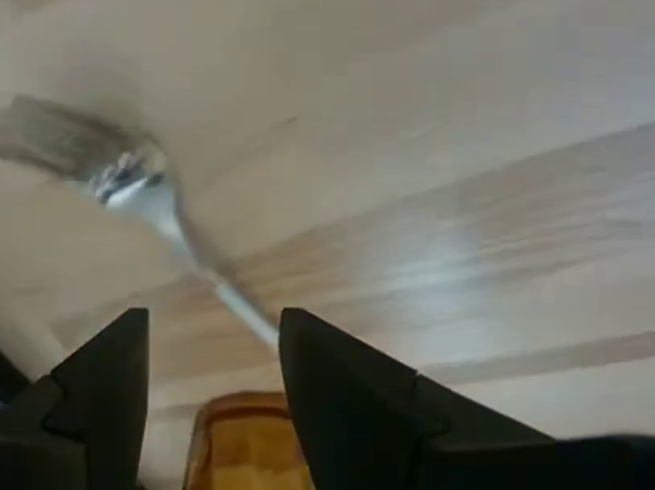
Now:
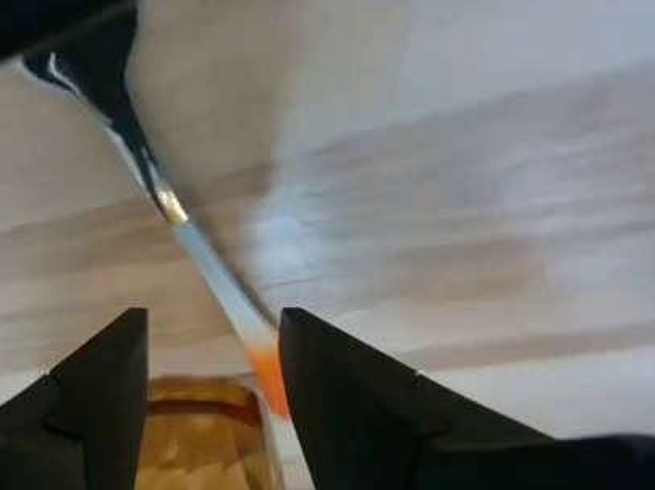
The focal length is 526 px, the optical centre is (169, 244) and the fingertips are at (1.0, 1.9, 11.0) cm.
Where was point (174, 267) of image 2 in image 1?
[220, 314]
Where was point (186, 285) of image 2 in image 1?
[237, 325]
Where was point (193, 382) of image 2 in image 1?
[263, 395]
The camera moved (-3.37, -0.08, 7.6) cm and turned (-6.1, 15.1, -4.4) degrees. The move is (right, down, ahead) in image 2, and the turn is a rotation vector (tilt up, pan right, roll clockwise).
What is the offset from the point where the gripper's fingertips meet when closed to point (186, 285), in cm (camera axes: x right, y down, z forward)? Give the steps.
Same point in image 1: (237, 325)
Lens distortion: small
Corrected for the turn = (237, 325) rotated by (6.1, -15.1, 4.4) degrees = (93, 268)
Parallax in x = 93 − 186 = -93 px
Pixels from centre = 93 − 169 = -76 px
Depth = (focal length × move right − pixels from centre × move ahead) ÷ parallax = (526 × (-3.37) − (-76) × 7.6) ÷ (-93) = (-1772.62 − (-577.6)) ÷ (-93) = -1195.02 ÷ (-93) = 12.8 cm
Right of the camera = (x − centre x) × depth ÷ focal length = (186 − 169) × 12.8 ÷ 526 = 0.4 cm
Down from the camera = (y − centre y) × depth ÷ focal length = (285 − 244) × 12.8 ÷ 526 = 1.0 cm
Offset = (right, down, depth) − fingertips = (0.4, 1.0, 12.8) − (1.0, 1.9, 11.0) = (-0.6, -0.9, 1.8) cm
Would closing now pinch that exact spot? no
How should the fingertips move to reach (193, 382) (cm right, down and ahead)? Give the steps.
Same point in image 1: (263, 395)
Lens distortion: small
Corrected for the turn = (263, 395) rotated by (6.1, -15.1, 4.4) degrees = (113, 336)
Parallax in x = 113 − 193 = -80 px
Pixels from centre = 113 − 169 = -56 px
Depth = (focal length × move right − pixels from centre × move ahead) ÷ parallax = (526 × (-3.37) − (-56) × 7.6) ÷ (-80) = (-1772.62 − (-425.6)) ÷ (-80) = -1347.02 ÷ (-80) = 16.8 cm
Right of the camera = (x − centre x) × depth ÷ focal length = (193 − 169) × 16.8 ÷ 526 = 0.8 cm
Down from the camera = (y − centre y) × depth ÷ focal length = (382 − 244) × 16.8 ÷ 526 = 4.4 cm
Offset = (right, down, depth) − fingertips = (0.8, 4.4, 16.8) − (1.0, 1.9, 11.0) = (-0.2, 2.5, 5.8) cm
Would closing now pinch that exact spot? no
